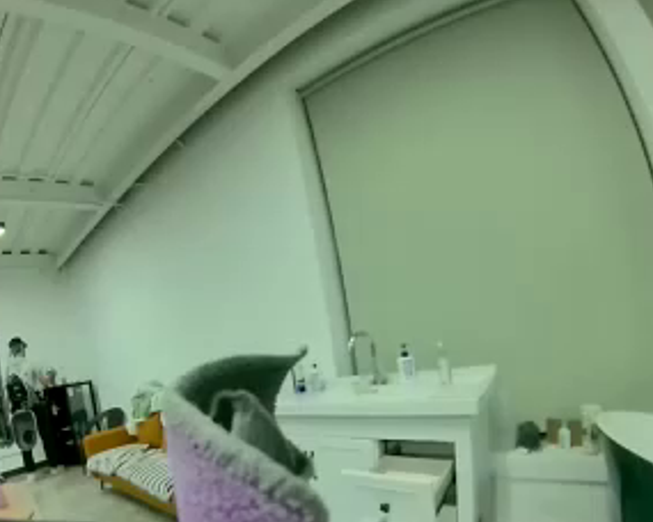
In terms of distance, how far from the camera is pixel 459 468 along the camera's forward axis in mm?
927

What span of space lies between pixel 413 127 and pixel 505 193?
565 millimetres

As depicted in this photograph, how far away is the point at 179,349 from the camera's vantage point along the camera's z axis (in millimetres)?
2424

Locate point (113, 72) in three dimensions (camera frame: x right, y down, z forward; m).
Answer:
(-1.219, -1.256, 1.918)

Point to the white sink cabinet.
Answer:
(408, 443)

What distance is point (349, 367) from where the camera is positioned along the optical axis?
1812mm

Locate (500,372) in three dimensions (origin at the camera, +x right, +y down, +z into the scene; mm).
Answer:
(802, 452, 1471)

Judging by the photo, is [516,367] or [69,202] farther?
[69,202]

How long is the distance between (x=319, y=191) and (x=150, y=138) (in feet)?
4.852

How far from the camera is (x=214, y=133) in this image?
2.405 m

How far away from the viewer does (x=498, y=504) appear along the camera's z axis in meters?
1.193

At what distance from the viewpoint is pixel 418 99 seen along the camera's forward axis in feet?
6.024

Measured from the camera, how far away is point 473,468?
0.920 meters

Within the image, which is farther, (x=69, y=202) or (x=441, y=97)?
(x=69, y=202)

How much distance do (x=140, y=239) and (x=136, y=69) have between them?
141.4cm

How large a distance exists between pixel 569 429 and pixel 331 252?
4.652 ft

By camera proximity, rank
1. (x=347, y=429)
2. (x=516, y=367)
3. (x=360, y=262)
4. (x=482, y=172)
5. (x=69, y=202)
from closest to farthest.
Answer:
(x=347, y=429) → (x=516, y=367) → (x=482, y=172) → (x=360, y=262) → (x=69, y=202)

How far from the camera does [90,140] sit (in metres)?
2.407
